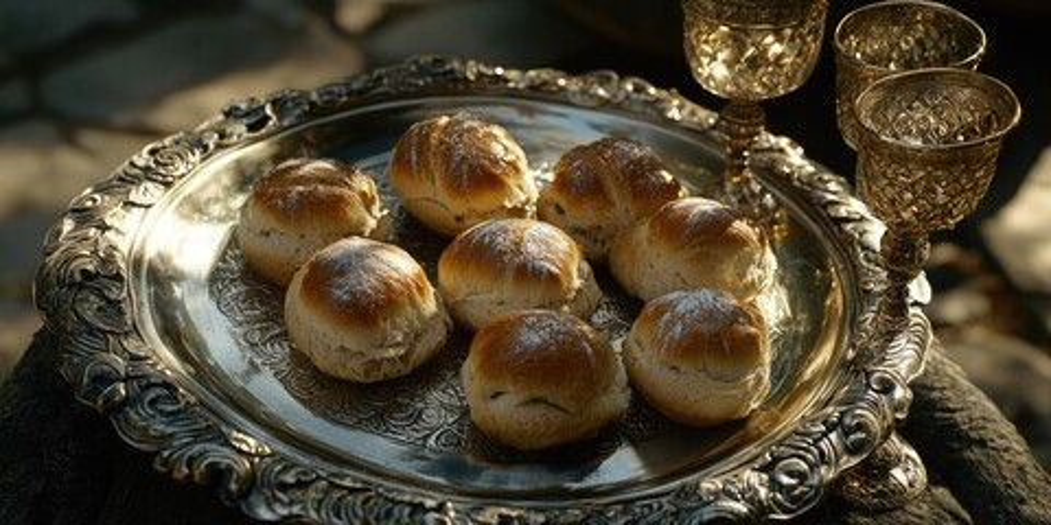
[request] Guess the length of the goblet stem seen at x=738, y=169. Report lengths in meters. No need to be exact. Number only.
[reply] 0.06
[request] Report the longest visible dimension of the ornate goblet seen at x=918, y=200. Report lengths in meters. No need to be exact. Number only.
[reply] 0.15
[request] Does the bread roll seen at x=364, y=311 stretch wider than 0.04 metres?
[reply] Yes.
[request] Distance from the goblet stem seen at x=738, y=169 to the ornate goblet seen at x=918, y=200? Report lengths in meters. No need to be exact. Number only.
[reply] 0.14
